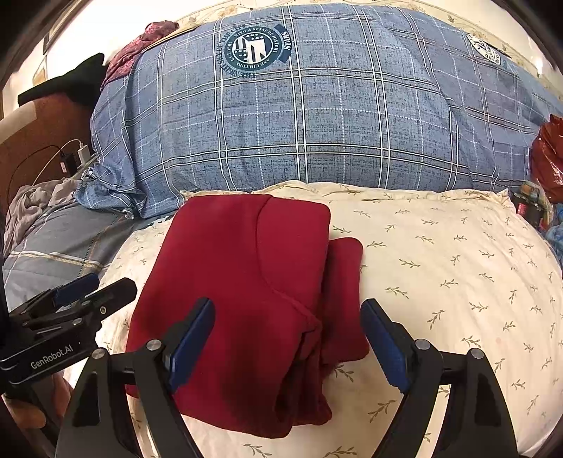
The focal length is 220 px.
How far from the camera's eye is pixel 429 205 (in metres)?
0.31

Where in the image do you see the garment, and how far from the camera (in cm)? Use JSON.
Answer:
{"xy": [246, 289], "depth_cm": 16.5}

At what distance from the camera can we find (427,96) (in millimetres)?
275

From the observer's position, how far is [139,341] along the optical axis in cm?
14.3

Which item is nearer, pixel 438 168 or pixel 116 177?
pixel 438 168

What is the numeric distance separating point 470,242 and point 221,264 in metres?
0.34

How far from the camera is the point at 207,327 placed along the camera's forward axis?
0.10 meters

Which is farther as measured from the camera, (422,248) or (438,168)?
(438,168)

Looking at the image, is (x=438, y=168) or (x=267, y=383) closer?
(x=267, y=383)

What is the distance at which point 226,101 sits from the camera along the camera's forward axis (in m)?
0.35

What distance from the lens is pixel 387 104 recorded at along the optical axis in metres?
0.31

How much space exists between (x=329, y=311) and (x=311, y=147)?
0.30 meters

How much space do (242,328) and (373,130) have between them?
377mm

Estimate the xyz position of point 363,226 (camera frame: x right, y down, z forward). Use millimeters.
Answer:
(111, -21, 294)

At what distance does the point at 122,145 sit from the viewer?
1.235ft

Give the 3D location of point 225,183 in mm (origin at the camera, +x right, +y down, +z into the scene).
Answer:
(-122, -117, 419)

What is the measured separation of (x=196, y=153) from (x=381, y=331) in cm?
44.0

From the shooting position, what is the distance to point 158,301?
16.9cm
